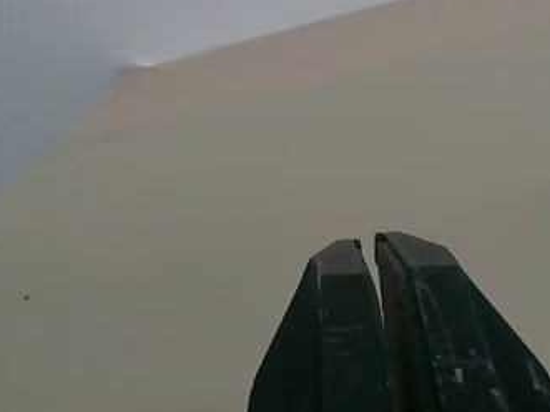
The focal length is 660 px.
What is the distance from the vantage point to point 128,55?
67.0 cm

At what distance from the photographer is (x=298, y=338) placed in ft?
0.242

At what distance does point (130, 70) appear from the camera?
620mm

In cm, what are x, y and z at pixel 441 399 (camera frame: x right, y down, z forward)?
(1.6, 1.9, 6.3)

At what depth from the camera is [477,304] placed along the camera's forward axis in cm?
7.4

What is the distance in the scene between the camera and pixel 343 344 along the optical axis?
0.070 meters

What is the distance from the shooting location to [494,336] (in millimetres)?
70

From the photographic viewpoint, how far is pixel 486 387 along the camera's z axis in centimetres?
6.4

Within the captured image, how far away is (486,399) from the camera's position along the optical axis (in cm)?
6.3

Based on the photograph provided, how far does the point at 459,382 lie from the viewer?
0.065 meters

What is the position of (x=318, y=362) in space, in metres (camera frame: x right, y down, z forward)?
(0.005, 0.016, 0.069)
